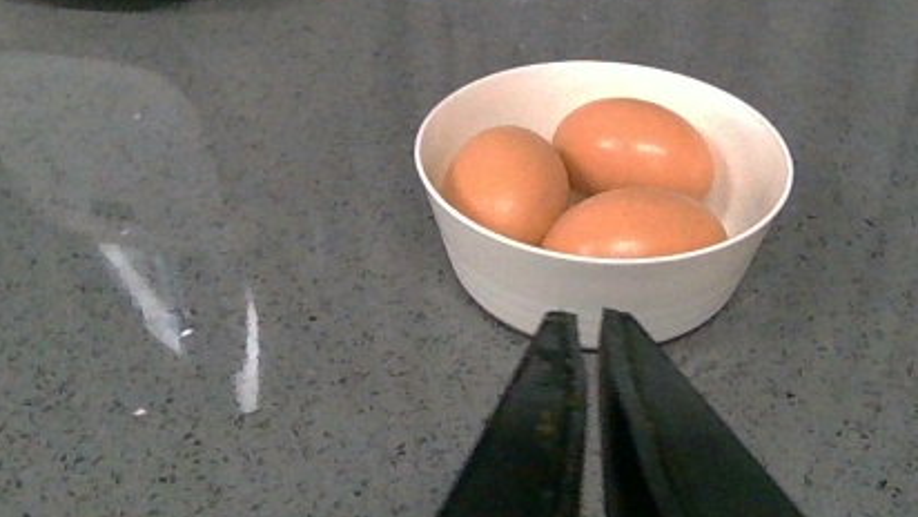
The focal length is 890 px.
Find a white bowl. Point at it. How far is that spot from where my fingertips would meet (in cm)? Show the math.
Where the fingertips would meet: at (566, 337), depth ≈ 10.0 cm
White bowl: at (518, 281), depth ≈ 25.3 cm
Ahead = object depth − fingertip depth = 25.3 − 10.0 = 15.3 cm
Right of the fingertips ≈ -0.2 cm
Down from the fingertips ≈ 1.8 cm
Total distance = √(ahead² + right² + down²) = √(15.3² + (-0.2)² + 1.8²) = 15.4 cm
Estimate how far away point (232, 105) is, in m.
0.405
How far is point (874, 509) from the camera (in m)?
0.223
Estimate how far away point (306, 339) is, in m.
0.275
